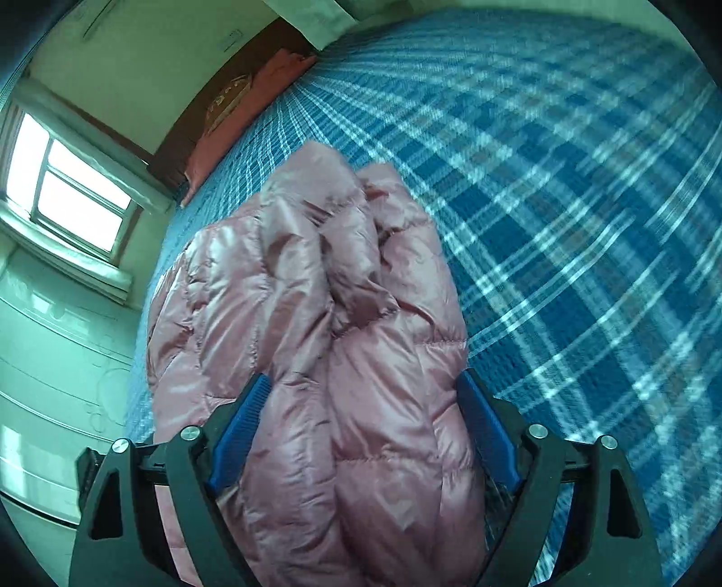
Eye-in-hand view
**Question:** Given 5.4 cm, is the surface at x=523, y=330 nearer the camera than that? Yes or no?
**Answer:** no

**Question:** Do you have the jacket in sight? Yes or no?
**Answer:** yes

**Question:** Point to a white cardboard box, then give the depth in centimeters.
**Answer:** I can't see the white cardboard box here.

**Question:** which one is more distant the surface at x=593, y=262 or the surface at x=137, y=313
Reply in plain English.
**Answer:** The more distant is the surface at x=137, y=313.

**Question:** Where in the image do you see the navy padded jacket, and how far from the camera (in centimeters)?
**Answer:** I can't find the navy padded jacket in this picture.

